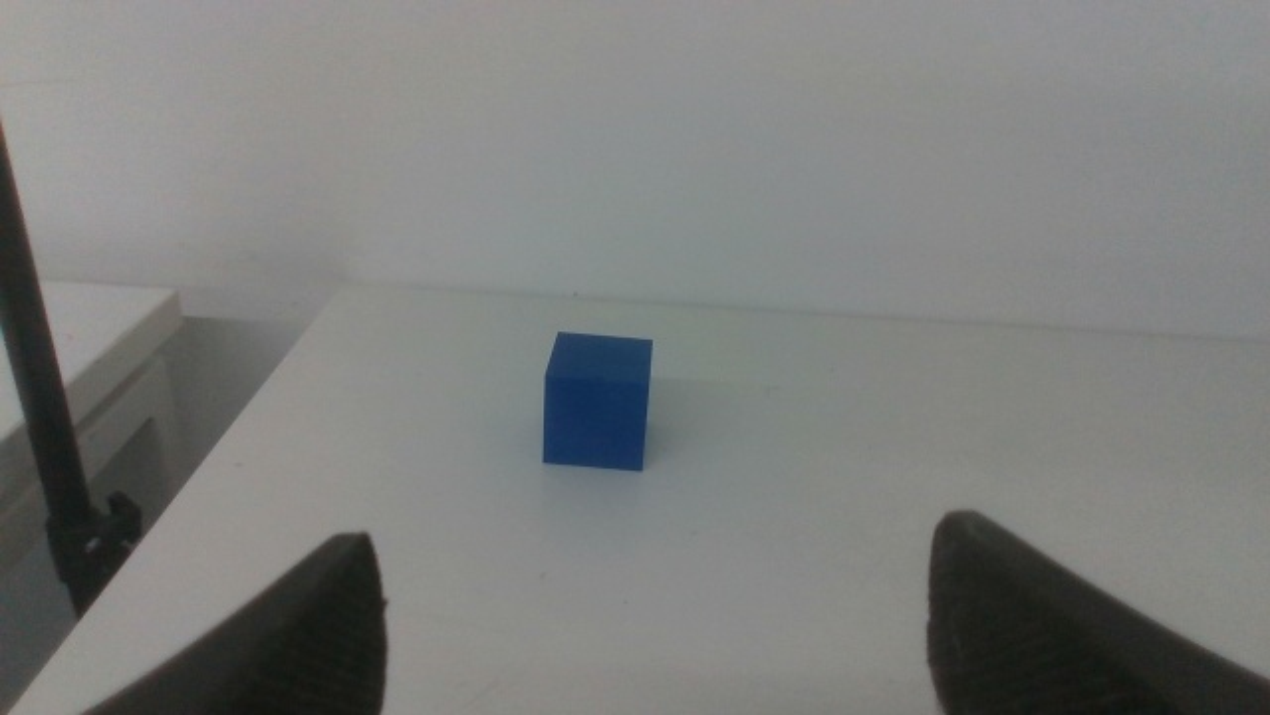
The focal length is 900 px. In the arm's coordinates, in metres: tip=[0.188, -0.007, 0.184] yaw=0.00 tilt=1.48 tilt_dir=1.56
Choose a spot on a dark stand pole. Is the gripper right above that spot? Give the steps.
Dark stand pole: pixel (42, 429)
Spot straight below the gripper: below the image
Offset right in the image: about -0.275 m
Offset up in the image: about 0.282 m
Image right, in the arm's axes = (cos(yaw), sin(yaw)) = (cos(0.00), sin(0.00)) = (1.000, 0.000)
Image up, in the arm's axes = (-sin(yaw), cos(yaw)) = (0.000, 1.000)
Move = offset right * image right + offset up * image up = -0.275 * (1.000, 0.000) + 0.282 * (0.000, 1.000) = (-0.275, 0.282) m
Target = tip + move = (0.188, -0.007) + (-0.275, 0.282) = (-0.087, 0.275) m
Length of the move = sqrt((-0.275)^2 + 0.282^2) = 0.394 m
Lined up (within 0.02 m)? 0.394 >= 0.02, so no
